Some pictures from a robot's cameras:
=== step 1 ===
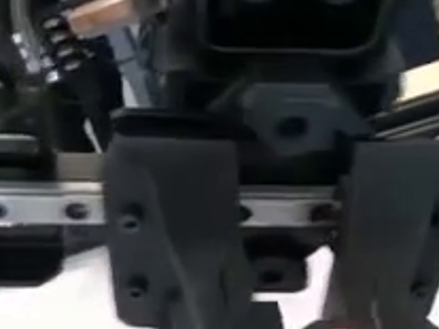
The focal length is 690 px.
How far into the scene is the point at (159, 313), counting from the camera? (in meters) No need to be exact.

~0.17 m

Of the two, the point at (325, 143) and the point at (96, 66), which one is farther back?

the point at (96, 66)

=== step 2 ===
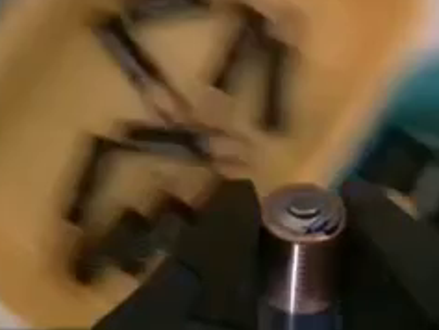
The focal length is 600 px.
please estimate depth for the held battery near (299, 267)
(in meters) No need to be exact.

~0.09 m

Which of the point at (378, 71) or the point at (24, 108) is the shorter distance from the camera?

the point at (378, 71)

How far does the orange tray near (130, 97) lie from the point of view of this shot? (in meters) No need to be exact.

~0.21 m

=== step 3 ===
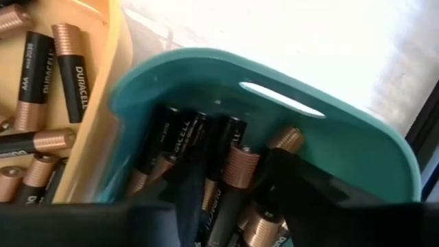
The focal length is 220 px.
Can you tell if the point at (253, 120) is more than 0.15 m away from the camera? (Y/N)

N

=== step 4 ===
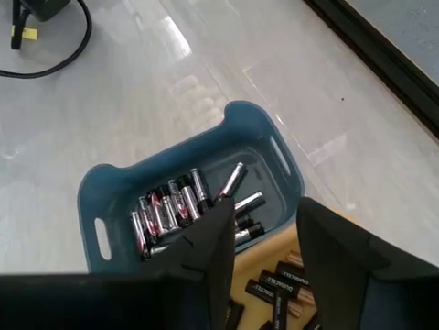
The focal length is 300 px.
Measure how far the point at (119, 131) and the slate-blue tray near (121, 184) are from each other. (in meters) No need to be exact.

~0.08 m

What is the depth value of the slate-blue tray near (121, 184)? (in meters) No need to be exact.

~0.26 m

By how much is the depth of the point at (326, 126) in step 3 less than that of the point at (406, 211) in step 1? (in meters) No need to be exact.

0.06 m

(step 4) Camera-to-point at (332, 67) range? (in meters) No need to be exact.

~0.29 m

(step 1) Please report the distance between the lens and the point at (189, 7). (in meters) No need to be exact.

~0.15 m

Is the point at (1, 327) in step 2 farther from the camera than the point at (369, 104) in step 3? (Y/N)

Y

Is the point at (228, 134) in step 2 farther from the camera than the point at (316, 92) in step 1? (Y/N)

Y

